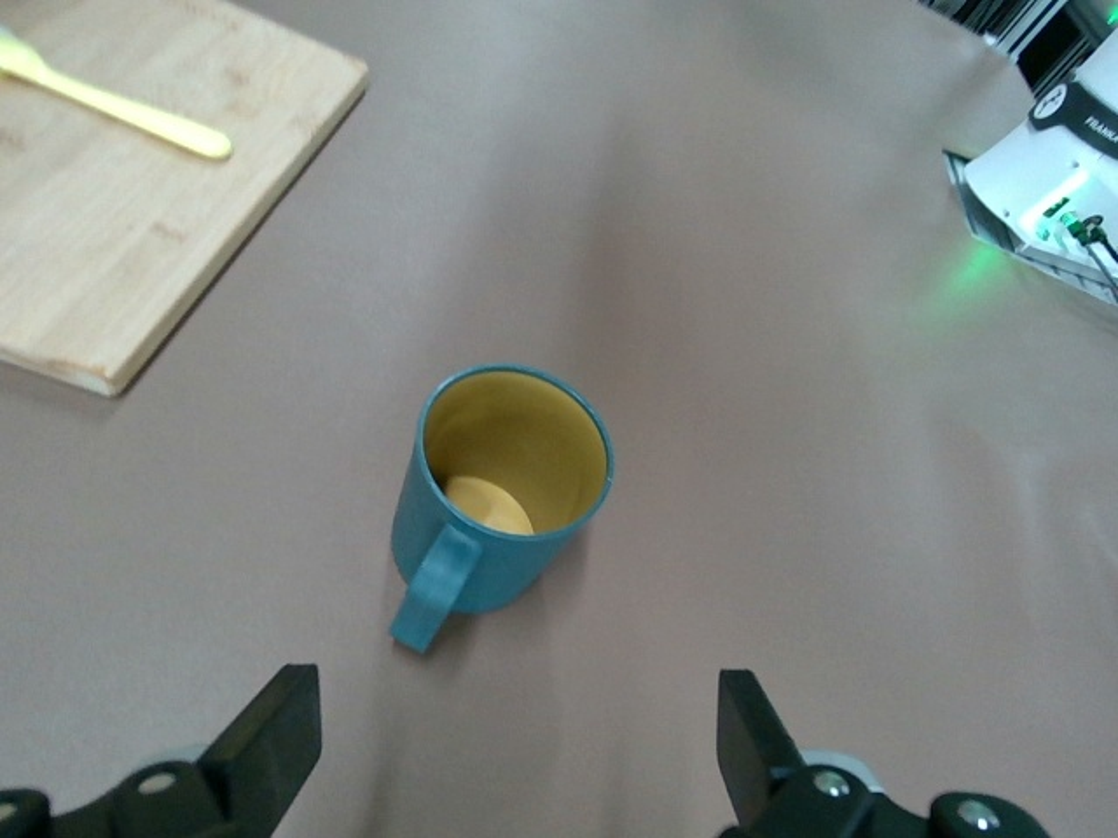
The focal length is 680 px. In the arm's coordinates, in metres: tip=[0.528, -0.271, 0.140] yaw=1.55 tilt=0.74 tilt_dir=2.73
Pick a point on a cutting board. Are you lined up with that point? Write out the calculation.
Cutting board: pixel (140, 192)
Where the gripper would land, going straight down: (425, 763)
Error right in the image ≈ -0.189 m
Error up in the image ≈ 0.278 m
Image right, in the arm's axes = (cos(yaw), sin(yaw)) = (cos(1.55), sin(1.55)) = (0.021, 1.000)
Image up, in the arm's axes = (-sin(yaw), cos(yaw)) = (-1.000, 0.021)
Move = error right × image right + error up × image up = -0.189 × (0.021, 1.000) + 0.278 × (-1.000, 0.021) = (-0.282, -0.183) m
Target = tip + move = (0.528, -0.271) + (-0.282, -0.183) = (0.246, -0.454) m
Length of the move = √((-0.282)² + (-0.183)²) = 0.336 m
Lined up (within 0.02 m)? 0.336 ≥ 0.02, so no
